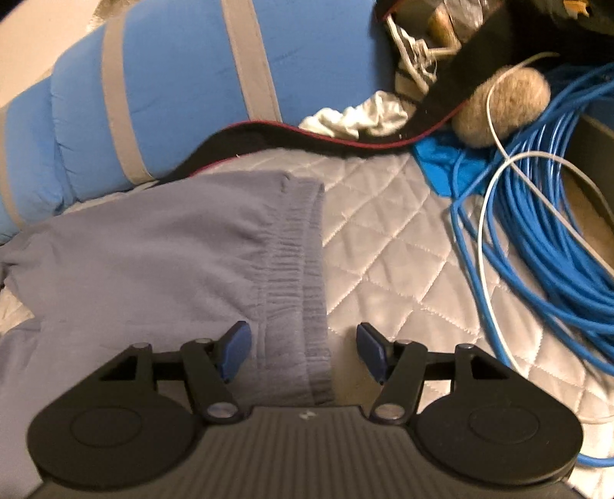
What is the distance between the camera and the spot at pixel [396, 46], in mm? I'd say 277 millimeters.
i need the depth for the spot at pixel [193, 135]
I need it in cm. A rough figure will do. I'd estimate 34 centimeters.
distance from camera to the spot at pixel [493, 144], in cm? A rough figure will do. That's 24 centimeters.
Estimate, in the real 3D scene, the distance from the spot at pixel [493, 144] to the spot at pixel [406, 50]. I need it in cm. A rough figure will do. 15 centimeters or so.
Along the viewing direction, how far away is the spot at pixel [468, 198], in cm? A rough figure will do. 23 centimeters or so.
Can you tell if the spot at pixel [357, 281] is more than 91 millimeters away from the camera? yes
